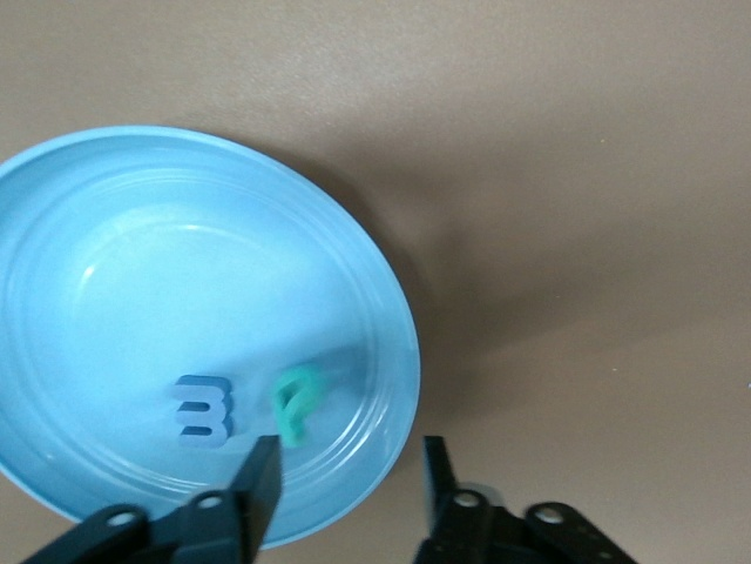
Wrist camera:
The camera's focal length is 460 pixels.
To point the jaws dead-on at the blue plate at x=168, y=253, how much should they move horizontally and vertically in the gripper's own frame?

left 3.0 in, up 2.9 in

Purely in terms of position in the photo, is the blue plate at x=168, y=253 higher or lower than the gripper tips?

higher

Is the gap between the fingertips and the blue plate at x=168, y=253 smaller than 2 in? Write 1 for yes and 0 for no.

0

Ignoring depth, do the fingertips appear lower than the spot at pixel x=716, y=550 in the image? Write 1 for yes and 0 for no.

0

